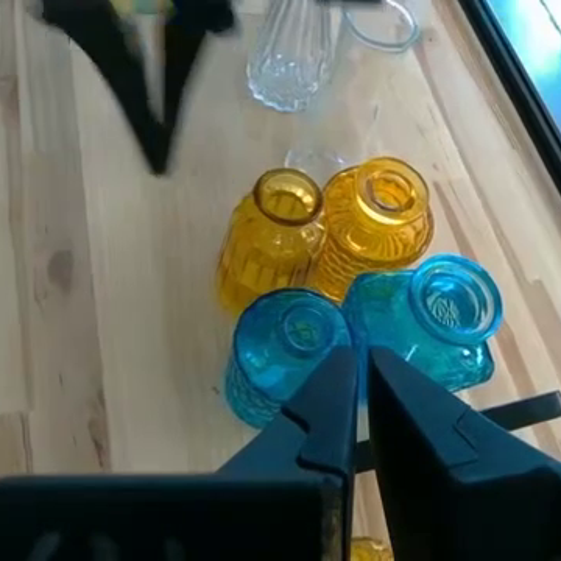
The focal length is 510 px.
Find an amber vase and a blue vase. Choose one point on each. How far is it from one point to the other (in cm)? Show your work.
Amber vase: pixel (273, 240), depth ≈ 28.2 cm
Blue vase: pixel (292, 328), depth ≈ 24.5 cm
Gap in the image plane ≈ 4.6 cm
Depth gap = 28.2 − 24.5 = 3.7 cm
Distance = √(gap in the image plane² + depth gap²) = √(4.6² + 3.7²) = 5.9 cm
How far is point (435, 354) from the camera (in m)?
0.254
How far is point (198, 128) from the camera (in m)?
0.403
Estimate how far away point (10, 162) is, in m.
0.404
